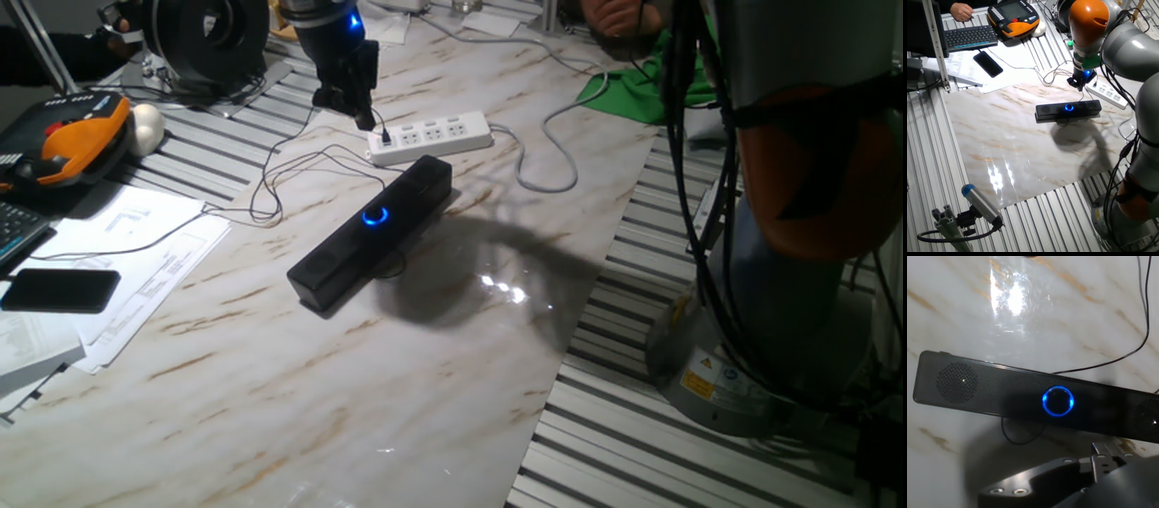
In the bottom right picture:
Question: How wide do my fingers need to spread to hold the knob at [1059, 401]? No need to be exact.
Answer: Close to 4 centimetres.

